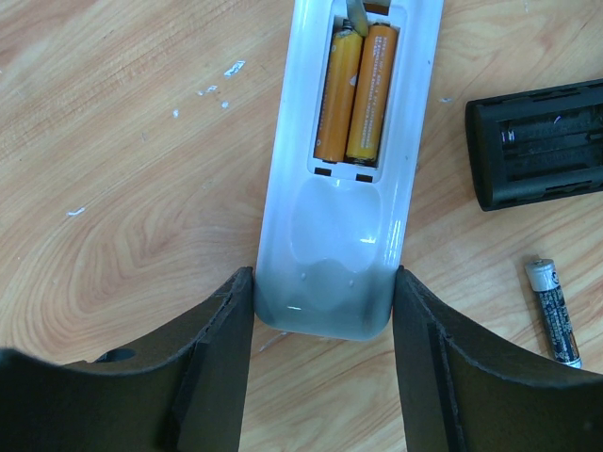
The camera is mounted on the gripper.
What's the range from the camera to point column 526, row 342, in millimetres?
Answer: In this image, the depth of point column 526, row 342 is roughly 152 mm.
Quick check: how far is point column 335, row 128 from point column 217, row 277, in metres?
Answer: From point column 335, row 128 to point column 217, row 277 it is 0.071 m.
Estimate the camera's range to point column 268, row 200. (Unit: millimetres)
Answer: The camera is separated from point column 268, row 200 by 136 mm.
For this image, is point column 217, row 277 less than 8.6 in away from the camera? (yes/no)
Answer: Yes.
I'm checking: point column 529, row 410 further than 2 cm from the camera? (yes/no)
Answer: Yes.
